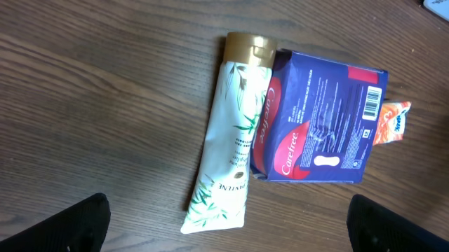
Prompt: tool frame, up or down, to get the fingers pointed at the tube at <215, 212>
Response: Down.

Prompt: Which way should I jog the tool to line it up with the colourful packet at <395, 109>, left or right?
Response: Right.

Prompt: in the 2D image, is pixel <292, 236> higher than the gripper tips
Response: No.

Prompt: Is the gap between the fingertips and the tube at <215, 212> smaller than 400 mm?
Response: Yes.

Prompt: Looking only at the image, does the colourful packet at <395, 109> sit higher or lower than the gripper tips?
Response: Higher.

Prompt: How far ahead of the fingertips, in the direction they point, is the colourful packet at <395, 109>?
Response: About 178 mm.

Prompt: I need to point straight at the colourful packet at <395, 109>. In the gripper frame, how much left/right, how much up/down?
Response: Right: 201 mm; down: 27 mm.

